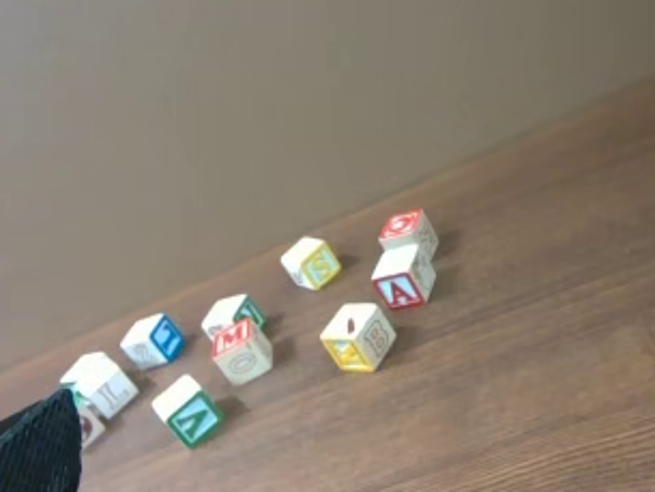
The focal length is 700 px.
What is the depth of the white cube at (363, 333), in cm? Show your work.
Real size: about 4.1 cm
Edge pixels: (336, 362), (383, 314)
Apparent size = sqrt((383 - 336)^2 + (362 - 314)^2) = 67 px
Depth = focal length * real size / apparent size = 700 * 4.1 / 67 = 42.8 cm
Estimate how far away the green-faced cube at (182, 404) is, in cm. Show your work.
Real size: about 4.3 cm
Edge pixels: (167, 387), (210, 436)
Apparent size = sqrt((210 - 167)^2 + (436 - 387)^2) = 65 px
Depth = focal length * real size / apparent size = 700 * 4.3 / 65 = 46.3 cm
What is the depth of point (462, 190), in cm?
58.3
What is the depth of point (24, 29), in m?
0.573
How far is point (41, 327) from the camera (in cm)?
70.0
